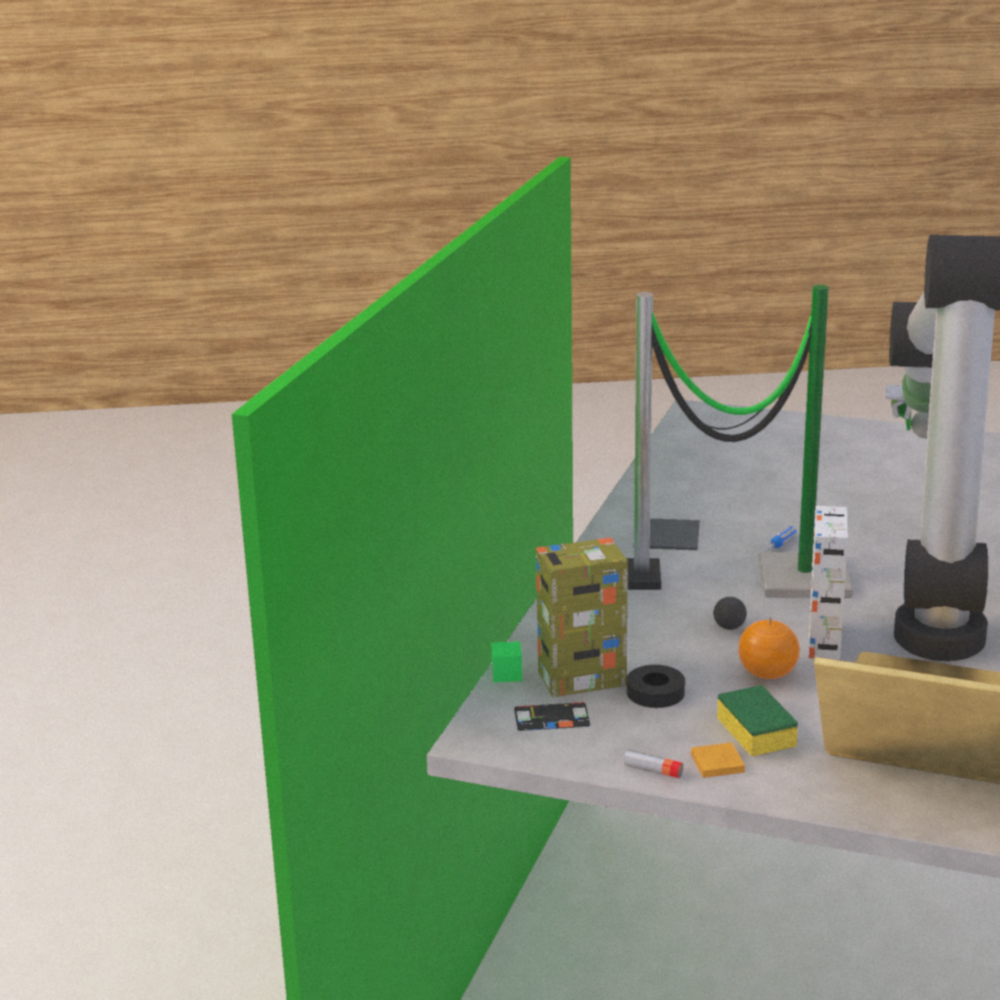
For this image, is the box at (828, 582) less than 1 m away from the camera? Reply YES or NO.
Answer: NO
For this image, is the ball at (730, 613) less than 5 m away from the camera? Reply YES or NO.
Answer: YES
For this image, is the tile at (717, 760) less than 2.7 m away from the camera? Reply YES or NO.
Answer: YES
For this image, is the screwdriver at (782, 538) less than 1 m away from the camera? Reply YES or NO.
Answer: NO
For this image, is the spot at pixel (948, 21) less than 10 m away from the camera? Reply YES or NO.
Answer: YES
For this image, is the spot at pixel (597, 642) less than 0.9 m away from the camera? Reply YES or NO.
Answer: NO
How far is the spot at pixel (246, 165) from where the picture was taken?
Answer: approx. 5.01 m
